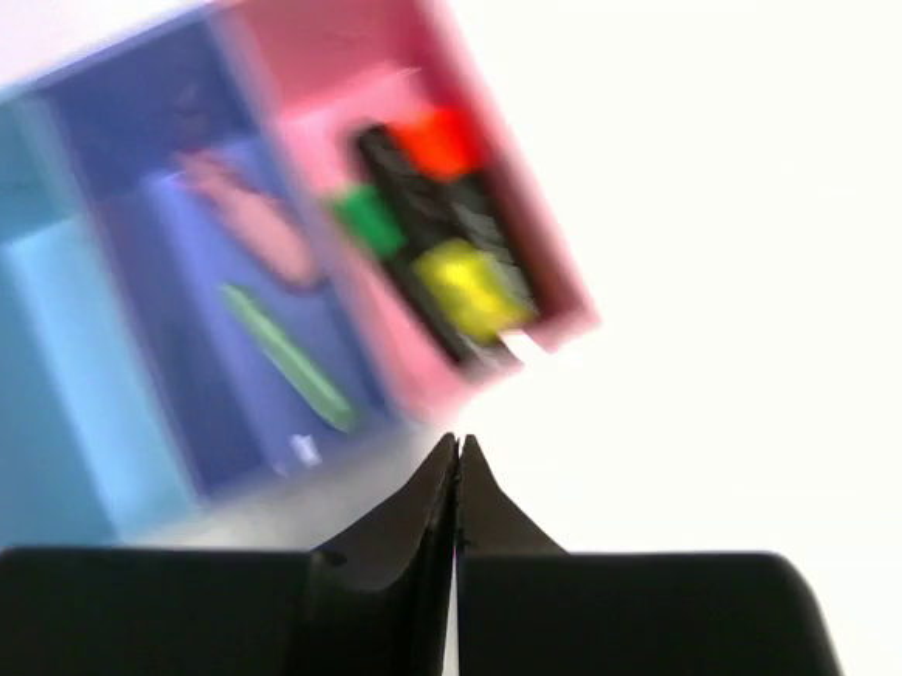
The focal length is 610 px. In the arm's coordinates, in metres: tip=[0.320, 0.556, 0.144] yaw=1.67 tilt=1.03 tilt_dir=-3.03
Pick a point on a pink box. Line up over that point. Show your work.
Pink box: pixel (333, 65)
Spot straight below the gripper: (475, 457)
Error right in the image ~ -0.062 m
Error up in the image ~ 0.165 m
Image right, in the arm's axes = (cos(yaw), sin(yaw)) = (cos(1.67), sin(1.67)) = (-0.099, 0.995)
Image up, in the arm's axes = (-sin(yaw), cos(yaw)) = (-0.995, -0.099)
Move = error right * image right + error up * image up = -0.062 * (-0.099, 0.995) + 0.165 * (-0.995, -0.099) = (-0.158, -0.078) m
Target = tip + move = (0.320, 0.556) + (-0.158, -0.078) = (0.162, 0.478) m
Distance to move = sqrt((-0.158)**2 + (-0.078)**2) = 0.176 m
Lined up already (within 0.02 m)? 0.176 >= 0.02, so no
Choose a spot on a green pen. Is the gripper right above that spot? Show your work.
Green pen: pixel (289, 357)
Spot straight below the gripper: (475, 457)
Error right in the image ~ -0.076 m
Error up in the image ~ 0.040 m
Image right, in the arm's axes = (cos(yaw), sin(yaw)) = (cos(1.67), sin(1.67)) = (-0.099, 0.995)
Image up, in the arm's axes = (-sin(yaw), cos(yaw)) = (-0.995, -0.099)
Move = error right * image right + error up * image up = -0.076 * (-0.099, 0.995) + 0.040 * (-0.995, -0.099) = (-0.032, -0.080) m
Target = tip + move = (0.320, 0.556) + (-0.032, -0.080) = (0.288, 0.476) m
Distance to move = sqrt((-0.032)**2 + (-0.080)**2) = 0.086 m
Lined up (within 0.02 m)? 0.086 >= 0.02, so no
